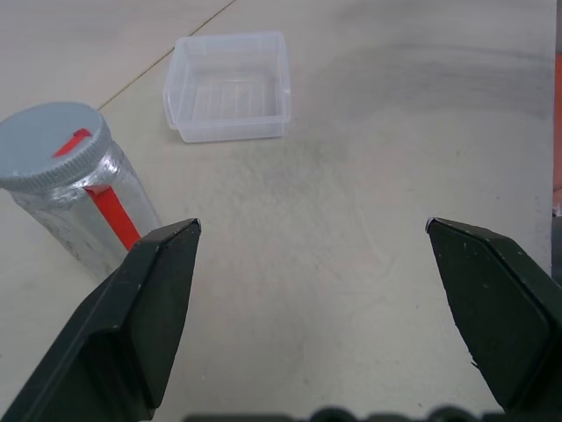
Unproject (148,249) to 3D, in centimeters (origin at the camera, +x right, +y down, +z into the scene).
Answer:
(-2.8, 0.8, 7.4)

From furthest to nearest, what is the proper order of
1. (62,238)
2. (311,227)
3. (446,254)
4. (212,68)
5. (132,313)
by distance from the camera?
(212,68) → (311,227) → (62,238) → (446,254) → (132,313)

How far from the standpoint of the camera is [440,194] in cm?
23.9

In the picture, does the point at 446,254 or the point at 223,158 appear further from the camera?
the point at 223,158

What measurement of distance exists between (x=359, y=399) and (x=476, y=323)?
106mm

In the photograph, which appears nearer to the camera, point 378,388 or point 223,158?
point 378,388

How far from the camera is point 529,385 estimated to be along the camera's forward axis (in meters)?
0.063

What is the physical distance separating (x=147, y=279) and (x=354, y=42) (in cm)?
36.5

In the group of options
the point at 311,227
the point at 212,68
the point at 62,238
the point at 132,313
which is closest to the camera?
the point at 132,313

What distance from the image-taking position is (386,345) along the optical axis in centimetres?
17.9

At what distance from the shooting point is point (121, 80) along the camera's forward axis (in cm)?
32.7

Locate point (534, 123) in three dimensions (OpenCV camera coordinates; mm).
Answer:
(202, -71, 275)

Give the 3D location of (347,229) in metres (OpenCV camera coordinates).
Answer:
(0.043, 0.011, 0.226)

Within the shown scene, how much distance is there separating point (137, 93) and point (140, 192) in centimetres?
17.7

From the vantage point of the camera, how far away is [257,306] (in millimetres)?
196

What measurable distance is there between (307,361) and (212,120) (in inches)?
8.03

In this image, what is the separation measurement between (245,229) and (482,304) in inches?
6.55

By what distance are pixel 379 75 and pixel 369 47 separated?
1.92 inches

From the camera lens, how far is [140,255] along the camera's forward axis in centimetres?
7.2

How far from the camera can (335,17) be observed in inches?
15.58

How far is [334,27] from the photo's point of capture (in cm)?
38.1

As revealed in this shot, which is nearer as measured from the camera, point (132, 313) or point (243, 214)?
point (132, 313)

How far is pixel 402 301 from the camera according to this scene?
19.4cm
